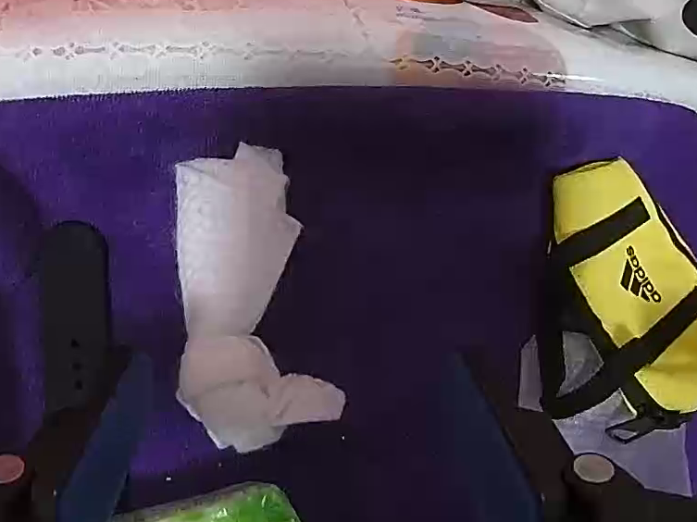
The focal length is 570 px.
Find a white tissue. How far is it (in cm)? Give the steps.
Position in the image: (238, 233)
Edges: (200, 160), (273, 442)
Size in pixels = √((273 − 200)² + (442 − 160)²) = 291 px
Real size ≈ 8.3 cm
Depth = focal length × real size / size in pixels = 570 × 8.3 / 291 = 16.3 cm
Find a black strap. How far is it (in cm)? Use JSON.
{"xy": [654, 342], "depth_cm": 17.8}
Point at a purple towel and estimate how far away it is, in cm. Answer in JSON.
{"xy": [417, 192], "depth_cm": 20.0}
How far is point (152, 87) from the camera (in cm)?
15.9
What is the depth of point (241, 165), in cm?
16.5
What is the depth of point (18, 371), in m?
0.15
